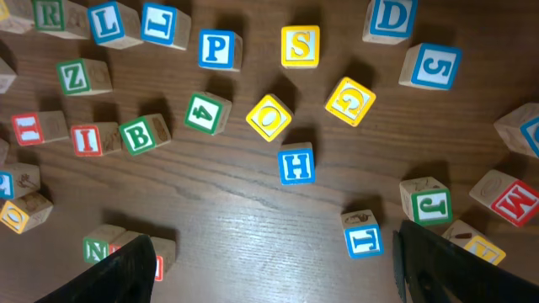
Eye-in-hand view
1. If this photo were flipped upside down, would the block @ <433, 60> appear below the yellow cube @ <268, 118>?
yes
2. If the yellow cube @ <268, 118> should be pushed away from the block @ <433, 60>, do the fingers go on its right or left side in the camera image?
right
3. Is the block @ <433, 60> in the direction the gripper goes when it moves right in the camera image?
yes
